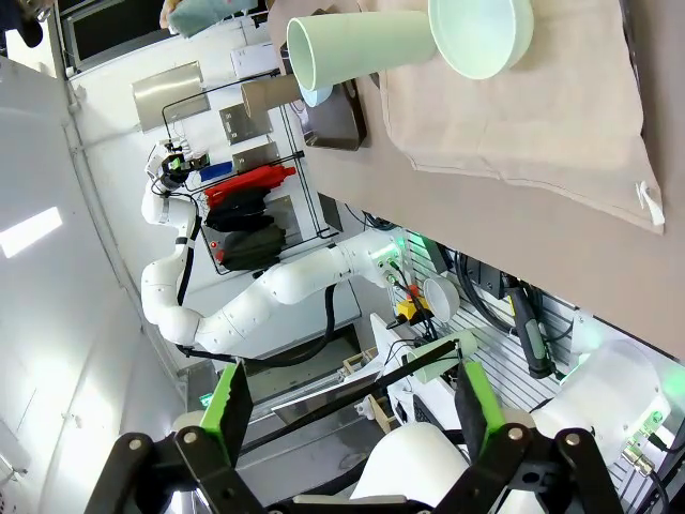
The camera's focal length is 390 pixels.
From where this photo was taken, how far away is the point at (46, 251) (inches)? approximately 94in
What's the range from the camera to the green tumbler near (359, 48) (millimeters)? approximately 361mm
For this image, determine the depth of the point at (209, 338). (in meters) approximately 1.04m
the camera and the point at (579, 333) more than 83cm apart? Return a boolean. false
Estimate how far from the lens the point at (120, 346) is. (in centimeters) approximately 319cm
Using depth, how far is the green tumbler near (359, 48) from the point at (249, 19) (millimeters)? approximately 4318mm
